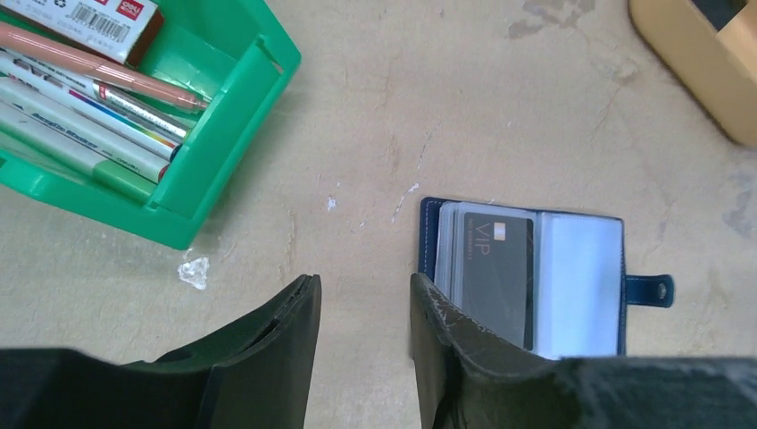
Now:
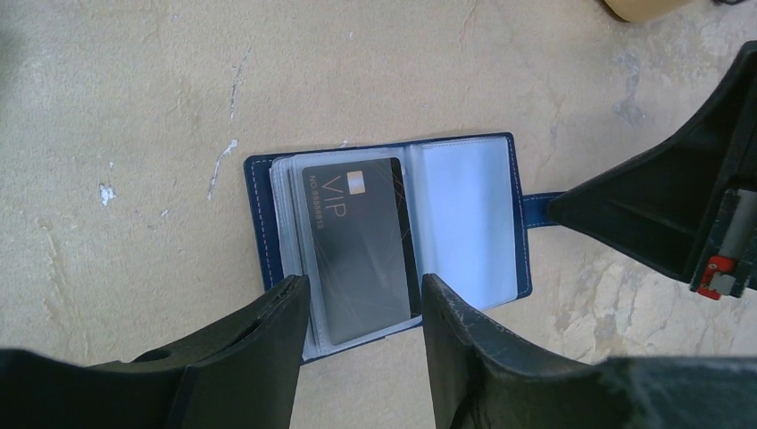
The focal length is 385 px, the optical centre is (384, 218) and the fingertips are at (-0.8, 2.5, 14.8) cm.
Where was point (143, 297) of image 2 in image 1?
[335, 280]
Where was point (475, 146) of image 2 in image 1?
[594, 223]
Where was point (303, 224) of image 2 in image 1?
[458, 254]
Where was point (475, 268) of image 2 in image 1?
[579, 324]
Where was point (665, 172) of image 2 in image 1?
out of view
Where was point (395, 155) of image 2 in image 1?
[531, 218]
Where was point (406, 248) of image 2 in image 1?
[528, 292]
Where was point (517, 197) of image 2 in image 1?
[622, 274]
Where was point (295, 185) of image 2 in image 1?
[457, 223]
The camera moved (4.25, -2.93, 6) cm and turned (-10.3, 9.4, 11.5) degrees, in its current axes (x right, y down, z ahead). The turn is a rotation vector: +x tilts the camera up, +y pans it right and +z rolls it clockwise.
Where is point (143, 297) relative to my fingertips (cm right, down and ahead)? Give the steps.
Same point in image 1: (335, 280)
Lens distortion: small
Corrected for the turn = (335, 280) rotated by (10.3, -9.4, -11.5) degrees = (277, 227)
Disparity in x = 277 - 143 = 134 px
Pixels from centre = 277 - 384 = -107 px
Depth = (focal length * move right - pixels from centre * move ahead) / disparity = (385 * 4.25 - (-107) * 6) / 134 = (1636.25 - (-642)) / 134 = 2278.25 / 134 = 17.0 cm
Right of the camera: about -10.8 cm
Down from the camera: about 3.5 cm
Offset = (right, down, depth) - fingertips = (-10.8, 3.5, 17.0) - (-0.8, 2.5, 14.8) = (-10.0, 1.0, 2.2) cm
If I closed now, would that point be between the fingertips? no
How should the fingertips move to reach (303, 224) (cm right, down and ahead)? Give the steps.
Same point in image 1: (458, 254)
Lens distortion: small
Corrected for the turn = (458, 254) rotated by (10.3, -9.4, -11.5) degrees = (393, 176)
Disparity in x = 393 - 303 = 90 px
Pixels from centre = 393 - 384 = 9 px
Depth = (focal length * move right - pixels from centre * move ahead) / disparity = (385 * 4.25 - 9 * 6) / 90 = (1636.25 - 54) / 90 = 1582.25 / 90 = 17.6 cm
Right of the camera = (x - centre x) * depth / focal length = (303 - 384) * 17.6 / 385 = -3.7 cm
Down from the camera = (y - centre y) * depth / focal length = (224 - 218) * 17.6 / 385 = 0.3 cm
Offset = (right, down, depth) - fingertips = (-3.7, 0.3, 17.6) - (-0.8, 2.5, 14.8) = (-2.9, -2.2, 2.8) cm
If I closed now, would that point be between the fingertips? no
